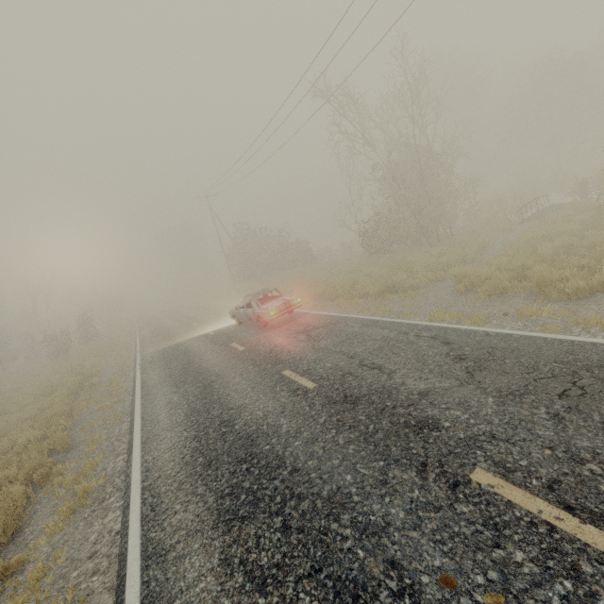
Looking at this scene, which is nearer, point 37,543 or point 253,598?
point 253,598

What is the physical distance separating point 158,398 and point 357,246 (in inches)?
1037

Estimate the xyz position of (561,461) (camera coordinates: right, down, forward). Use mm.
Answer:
(2682, 1647, 3127)

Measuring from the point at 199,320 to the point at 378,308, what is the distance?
566 inches

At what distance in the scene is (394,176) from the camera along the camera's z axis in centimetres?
1984

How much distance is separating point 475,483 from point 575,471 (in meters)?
0.93

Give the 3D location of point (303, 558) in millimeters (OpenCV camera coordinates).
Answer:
(14, 2618, 3086)

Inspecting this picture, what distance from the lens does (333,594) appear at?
8.83 ft

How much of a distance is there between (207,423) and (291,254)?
95.8ft

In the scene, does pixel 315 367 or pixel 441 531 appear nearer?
pixel 441 531

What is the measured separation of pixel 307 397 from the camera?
6.06 meters

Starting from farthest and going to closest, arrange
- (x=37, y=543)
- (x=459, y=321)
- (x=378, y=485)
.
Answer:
(x=459, y=321), (x=37, y=543), (x=378, y=485)

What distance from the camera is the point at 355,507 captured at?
134 inches

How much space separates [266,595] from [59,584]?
3333mm

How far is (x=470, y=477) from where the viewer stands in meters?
3.28

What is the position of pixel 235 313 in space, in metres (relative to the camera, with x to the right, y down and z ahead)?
(-3.24, 0.57, 14.72)

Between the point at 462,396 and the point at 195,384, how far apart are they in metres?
7.28

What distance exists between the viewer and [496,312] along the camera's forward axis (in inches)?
297

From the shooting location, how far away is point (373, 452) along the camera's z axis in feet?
13.4

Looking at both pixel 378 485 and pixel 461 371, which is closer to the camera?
pixel 378 485

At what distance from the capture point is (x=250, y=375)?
824 cm

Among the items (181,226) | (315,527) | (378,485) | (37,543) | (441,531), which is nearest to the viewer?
(441,531)
